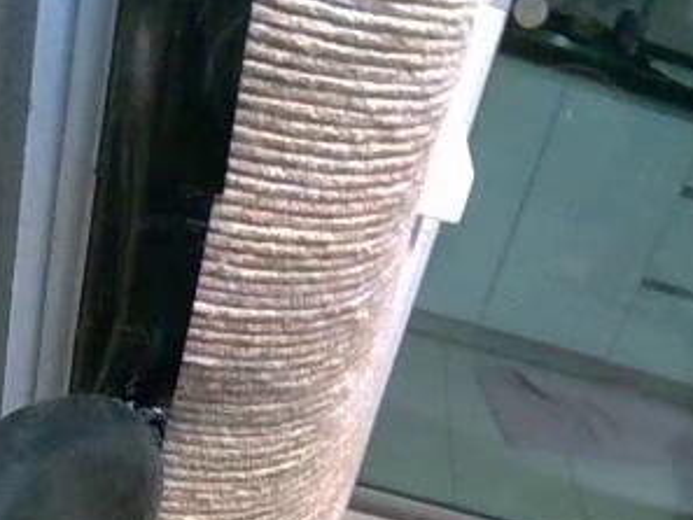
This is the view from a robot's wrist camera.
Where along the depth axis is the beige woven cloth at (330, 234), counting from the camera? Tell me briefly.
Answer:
Roughly 9.4 centimeters.
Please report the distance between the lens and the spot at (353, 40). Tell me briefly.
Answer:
Estimated at 8.5 centimeters.
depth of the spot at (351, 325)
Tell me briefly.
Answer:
Roughly 10.3 centimeters from the viewpoint.
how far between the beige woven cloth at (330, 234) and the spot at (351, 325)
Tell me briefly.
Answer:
About 1.4 centimeters, straight-line.
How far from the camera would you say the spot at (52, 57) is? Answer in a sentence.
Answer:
Its depth is about 8.7 centimeters.
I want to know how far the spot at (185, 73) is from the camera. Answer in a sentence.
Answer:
I'd estimate 8.4 centimeters.
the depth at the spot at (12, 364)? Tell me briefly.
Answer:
Maybe 10.2 centimeters.
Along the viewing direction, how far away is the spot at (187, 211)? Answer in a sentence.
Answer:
I'd estimate 9.0 centimeters.
